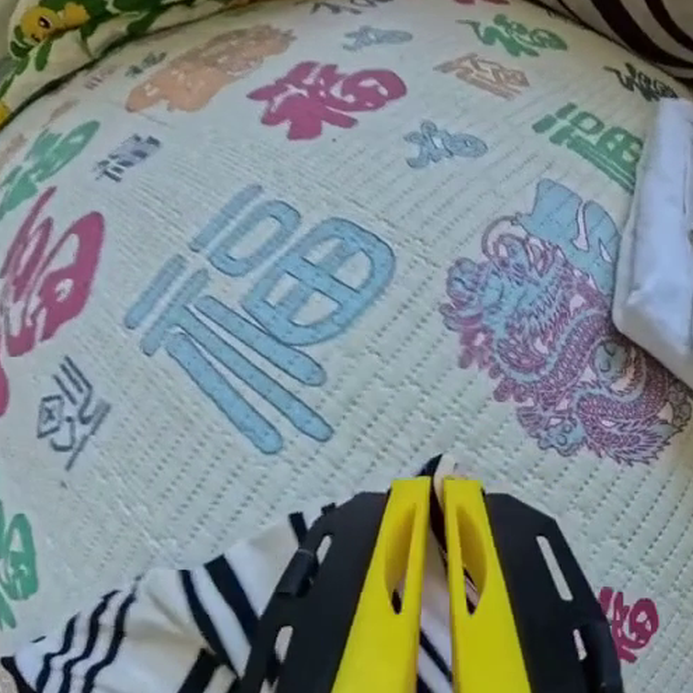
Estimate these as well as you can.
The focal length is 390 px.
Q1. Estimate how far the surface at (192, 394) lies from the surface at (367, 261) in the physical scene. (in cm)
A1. 12.2 cm

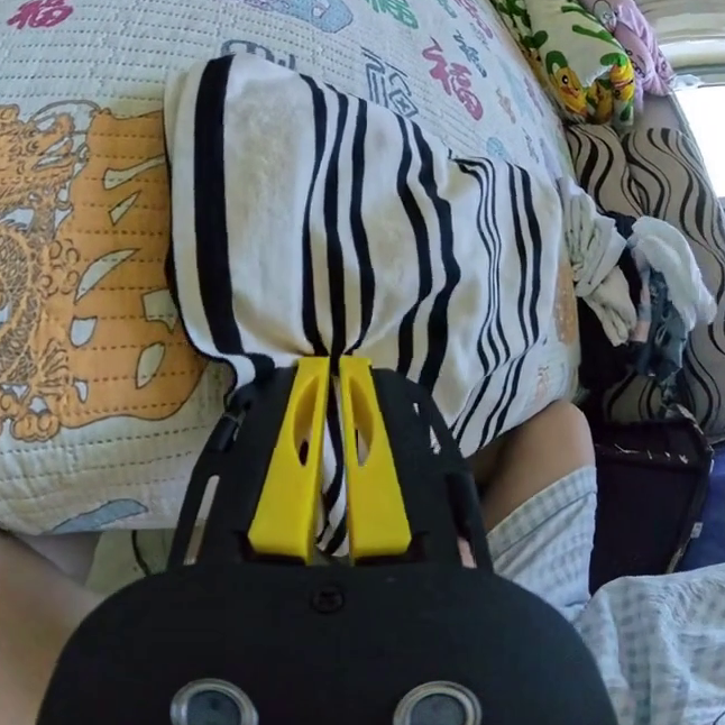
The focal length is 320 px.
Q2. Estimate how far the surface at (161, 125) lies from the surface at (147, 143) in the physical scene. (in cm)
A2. 1.5 cm

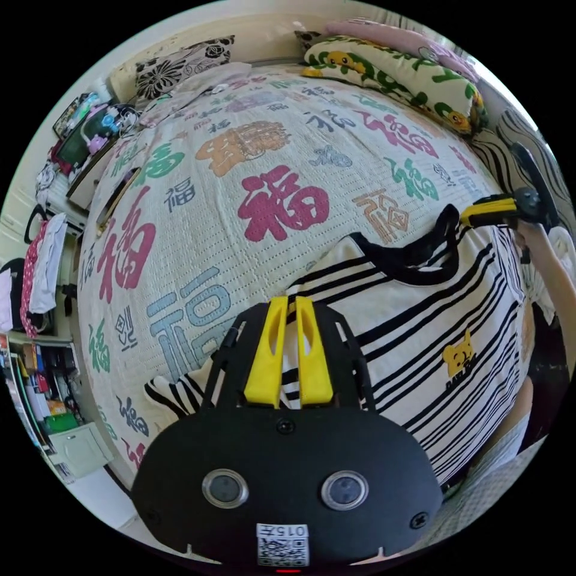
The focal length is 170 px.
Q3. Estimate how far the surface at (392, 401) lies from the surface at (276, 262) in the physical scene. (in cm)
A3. 24.1 cm

